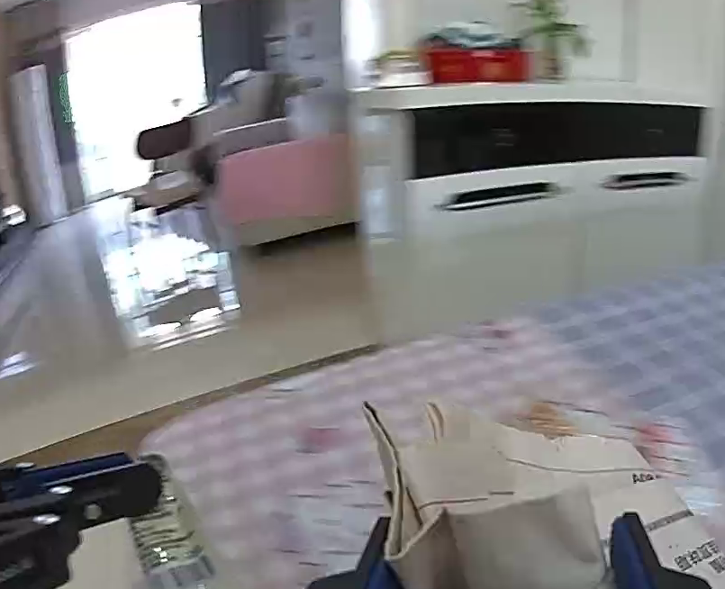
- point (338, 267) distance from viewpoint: 101.5 in
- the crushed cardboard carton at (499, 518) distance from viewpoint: 3.9 in
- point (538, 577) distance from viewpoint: 3.8 in
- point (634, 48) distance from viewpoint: 56.5 in
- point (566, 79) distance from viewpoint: 53.7 in
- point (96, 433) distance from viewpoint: 64.6 in
